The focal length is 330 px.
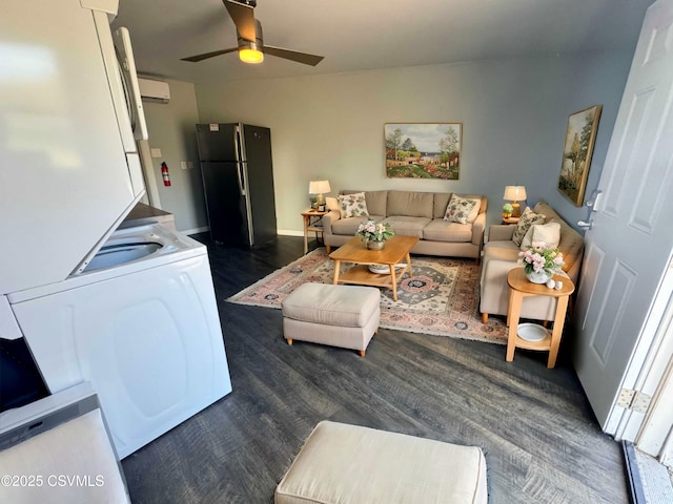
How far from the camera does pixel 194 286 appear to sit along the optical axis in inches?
65.2

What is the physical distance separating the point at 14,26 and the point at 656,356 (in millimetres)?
2681

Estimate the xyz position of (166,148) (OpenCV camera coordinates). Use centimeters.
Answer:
(-272, -166, 521)

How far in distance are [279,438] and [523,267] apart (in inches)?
74.7

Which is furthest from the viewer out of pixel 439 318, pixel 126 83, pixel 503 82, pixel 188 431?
pixel 503 82

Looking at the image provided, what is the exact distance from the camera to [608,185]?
6.15ft

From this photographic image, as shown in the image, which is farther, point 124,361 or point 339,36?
point 339,36

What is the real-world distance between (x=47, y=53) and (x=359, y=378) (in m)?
2.10

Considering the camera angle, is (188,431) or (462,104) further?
(462,104)

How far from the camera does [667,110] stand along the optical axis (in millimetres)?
1382

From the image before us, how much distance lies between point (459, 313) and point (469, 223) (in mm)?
1714

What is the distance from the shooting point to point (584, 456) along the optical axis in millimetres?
1503

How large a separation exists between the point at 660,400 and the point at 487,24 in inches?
117

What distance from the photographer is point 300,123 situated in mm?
5105

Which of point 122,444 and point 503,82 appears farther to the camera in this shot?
point 503,82

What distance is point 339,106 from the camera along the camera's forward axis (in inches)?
191

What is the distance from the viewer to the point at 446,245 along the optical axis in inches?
161

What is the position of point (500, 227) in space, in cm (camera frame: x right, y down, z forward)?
(186, -28, 370)

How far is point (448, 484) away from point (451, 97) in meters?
4.46

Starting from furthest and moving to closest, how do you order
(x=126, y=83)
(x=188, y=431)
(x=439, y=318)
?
(x=439, y=318) → (x=188, y=431) → (x=126, y=83)

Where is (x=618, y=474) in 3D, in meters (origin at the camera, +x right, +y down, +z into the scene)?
(1.23, 0.97, 1.42)

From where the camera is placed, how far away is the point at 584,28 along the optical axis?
8.90ft

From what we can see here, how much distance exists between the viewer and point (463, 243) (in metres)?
4.01
